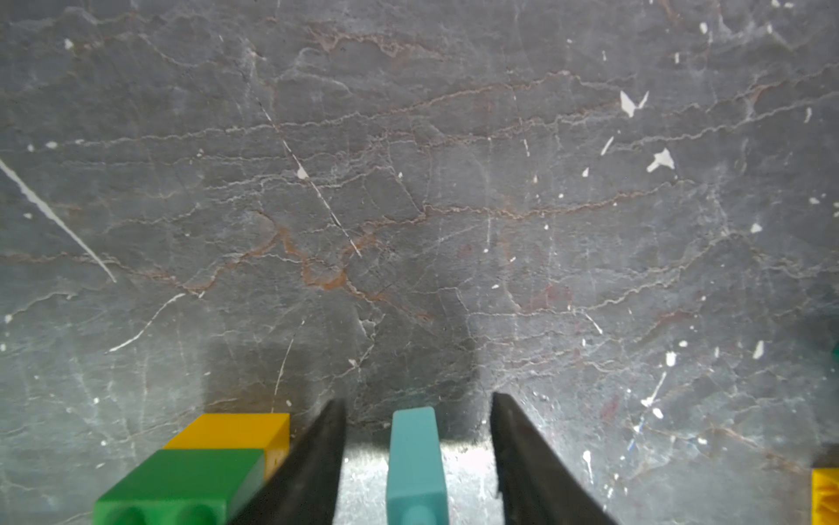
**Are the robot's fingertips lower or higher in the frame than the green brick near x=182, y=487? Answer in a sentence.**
In the frame, the robot's fingertips appear higher than the green brick near x=182, y=487.

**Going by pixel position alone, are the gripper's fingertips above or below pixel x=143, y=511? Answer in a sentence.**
In the 2D image, the gripper's fingertips are above pixel x=143, y=511.

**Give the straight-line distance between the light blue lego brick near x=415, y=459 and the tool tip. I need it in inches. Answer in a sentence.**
The fingertips are 0.5 in from the light blue lego brick near x=415, y=459.

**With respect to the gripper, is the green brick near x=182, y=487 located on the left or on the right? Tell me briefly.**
Left!

